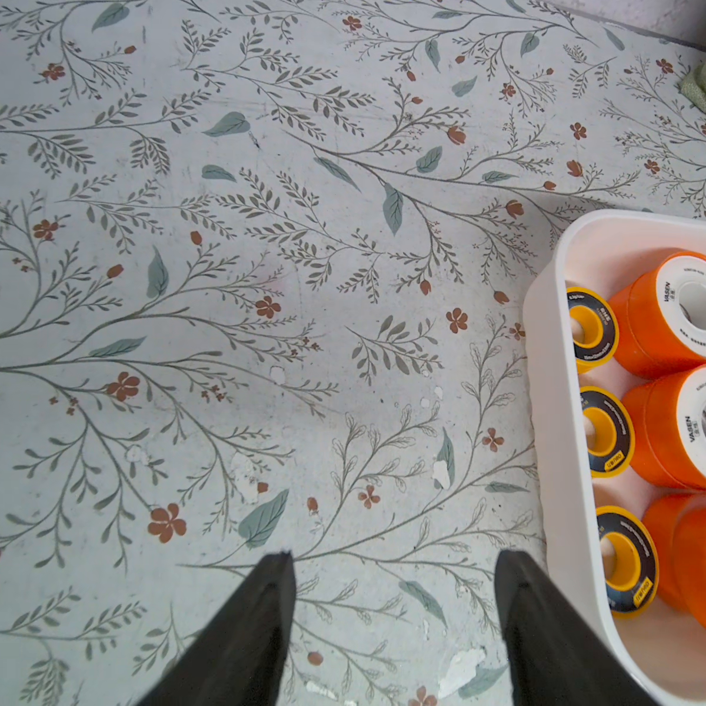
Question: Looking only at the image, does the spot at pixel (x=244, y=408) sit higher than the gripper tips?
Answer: yes

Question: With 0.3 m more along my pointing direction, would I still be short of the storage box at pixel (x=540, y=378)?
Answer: no

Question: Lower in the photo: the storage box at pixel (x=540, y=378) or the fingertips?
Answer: the fingertips

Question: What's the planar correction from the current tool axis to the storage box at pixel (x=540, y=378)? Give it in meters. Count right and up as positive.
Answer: [+0.085, -0.040]

